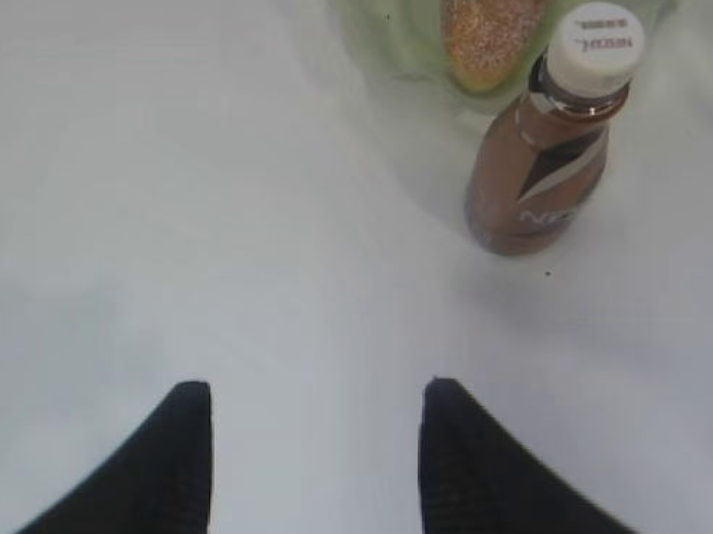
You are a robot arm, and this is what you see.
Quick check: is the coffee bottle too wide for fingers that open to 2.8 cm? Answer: yes
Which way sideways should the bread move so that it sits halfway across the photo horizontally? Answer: left
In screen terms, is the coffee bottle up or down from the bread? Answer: down
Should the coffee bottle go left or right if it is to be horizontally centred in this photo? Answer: left
